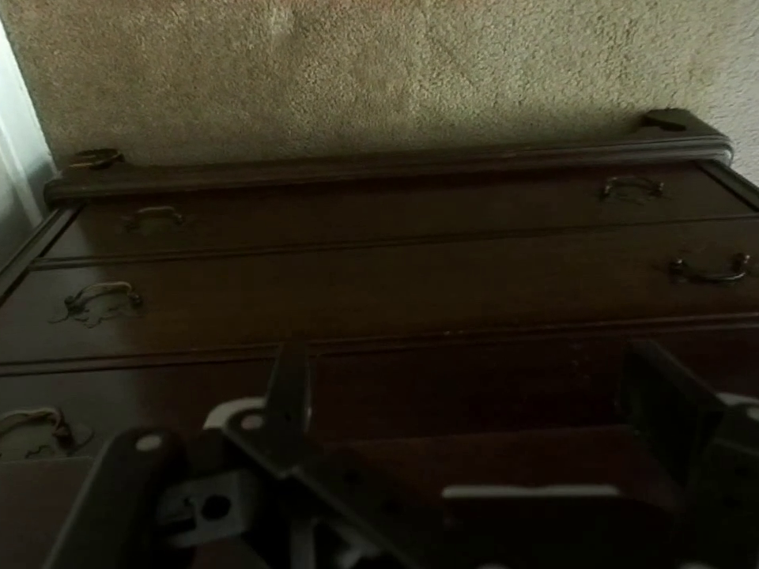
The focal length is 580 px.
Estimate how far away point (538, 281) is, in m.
0.539
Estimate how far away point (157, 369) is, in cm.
46.7
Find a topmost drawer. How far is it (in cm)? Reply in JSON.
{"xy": [490, 202], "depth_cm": 68.4}
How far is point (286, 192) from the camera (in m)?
0.742
